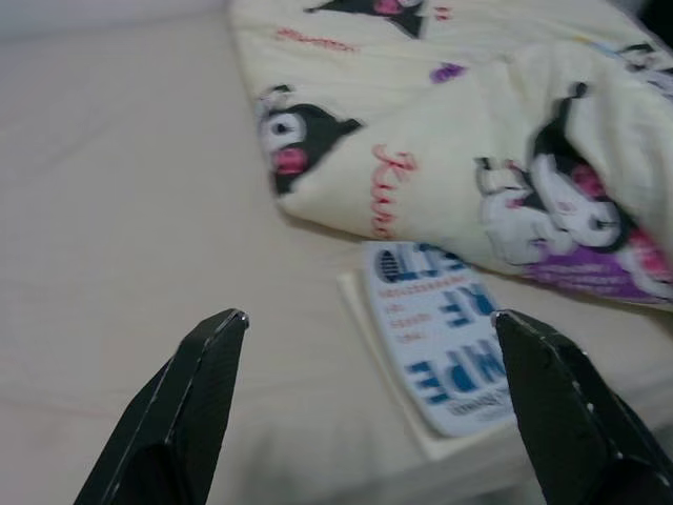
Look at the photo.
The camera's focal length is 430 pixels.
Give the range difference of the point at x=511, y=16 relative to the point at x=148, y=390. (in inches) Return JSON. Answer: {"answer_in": 26.2}
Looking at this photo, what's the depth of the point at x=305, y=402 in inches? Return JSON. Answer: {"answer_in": 15.7}
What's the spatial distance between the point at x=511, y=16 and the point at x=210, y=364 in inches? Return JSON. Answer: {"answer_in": 33.4}
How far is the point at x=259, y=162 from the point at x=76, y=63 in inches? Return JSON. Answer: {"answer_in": 18.4}
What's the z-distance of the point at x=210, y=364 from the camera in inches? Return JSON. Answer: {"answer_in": 3.4}
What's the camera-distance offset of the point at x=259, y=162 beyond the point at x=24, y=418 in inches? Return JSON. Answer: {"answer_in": 7.7}
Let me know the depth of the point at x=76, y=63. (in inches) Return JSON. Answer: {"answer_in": 30.5}
